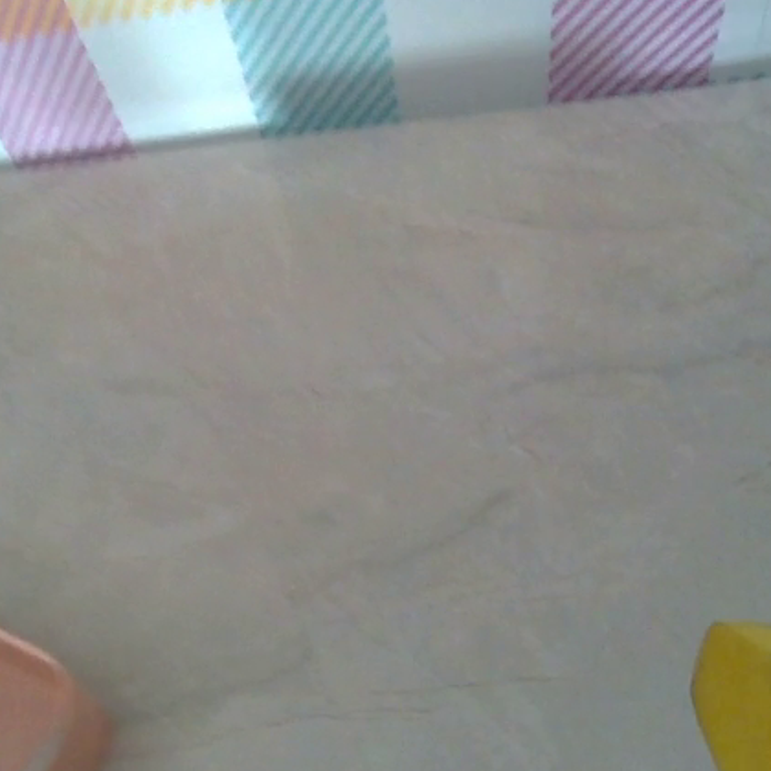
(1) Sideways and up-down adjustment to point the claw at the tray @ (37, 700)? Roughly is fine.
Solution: Shift it 109 mm to the left and 151 mm down.
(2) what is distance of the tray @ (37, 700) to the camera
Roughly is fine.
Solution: It's roughly 270 mm from the lens.
